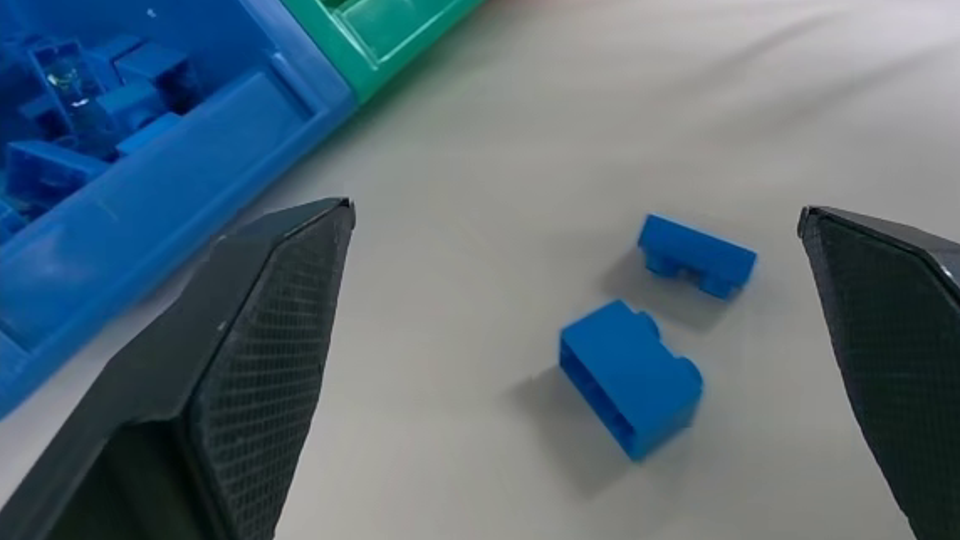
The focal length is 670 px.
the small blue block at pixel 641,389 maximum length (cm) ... 3.3
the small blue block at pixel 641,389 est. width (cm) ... 2.3
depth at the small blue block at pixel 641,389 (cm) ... 15.2
